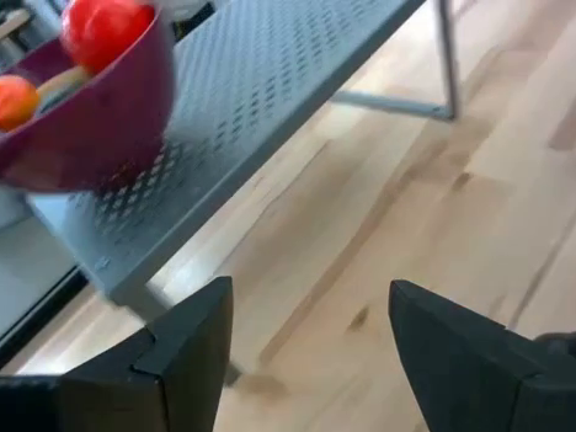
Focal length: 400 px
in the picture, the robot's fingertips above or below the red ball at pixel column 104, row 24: below
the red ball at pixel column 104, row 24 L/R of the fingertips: left
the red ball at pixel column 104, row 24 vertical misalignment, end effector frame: up: 8.6cm
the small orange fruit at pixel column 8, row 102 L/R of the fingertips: left
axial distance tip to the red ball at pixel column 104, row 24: 15.4cm
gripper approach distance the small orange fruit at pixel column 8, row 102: 13.3cm
